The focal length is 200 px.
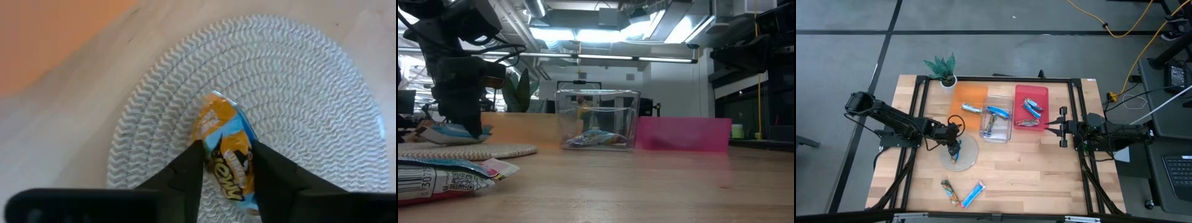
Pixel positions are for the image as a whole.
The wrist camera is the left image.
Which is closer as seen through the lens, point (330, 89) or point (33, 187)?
point (33, 187)

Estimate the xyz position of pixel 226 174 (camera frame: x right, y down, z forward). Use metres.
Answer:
(0.013, 0.029, 0.095)

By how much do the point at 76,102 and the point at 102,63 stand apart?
0.026 m

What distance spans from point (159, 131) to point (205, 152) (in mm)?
34

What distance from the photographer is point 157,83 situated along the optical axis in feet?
0.384

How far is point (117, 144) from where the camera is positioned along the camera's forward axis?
110 mm

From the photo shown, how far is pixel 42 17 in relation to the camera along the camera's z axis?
0.105m

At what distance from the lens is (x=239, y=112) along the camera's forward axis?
0.328 ft

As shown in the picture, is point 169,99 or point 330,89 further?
point 330,89

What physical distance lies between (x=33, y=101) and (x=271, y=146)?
0.140m

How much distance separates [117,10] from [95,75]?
40 mm

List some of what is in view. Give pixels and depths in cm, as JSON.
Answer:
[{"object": "woven mat", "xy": [309, 93], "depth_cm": 14.3}, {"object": "blue-and-orange bar", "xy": [230, 148], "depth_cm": 9.2}]

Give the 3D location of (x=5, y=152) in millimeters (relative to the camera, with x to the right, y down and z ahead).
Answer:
(-97, 19, 99)

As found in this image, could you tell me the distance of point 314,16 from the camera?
0.154 meters

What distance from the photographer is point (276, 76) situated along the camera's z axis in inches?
5.40

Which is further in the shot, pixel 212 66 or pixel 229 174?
pixel 212 66

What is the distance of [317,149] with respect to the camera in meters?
0.143

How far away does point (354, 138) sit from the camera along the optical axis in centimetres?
15.3
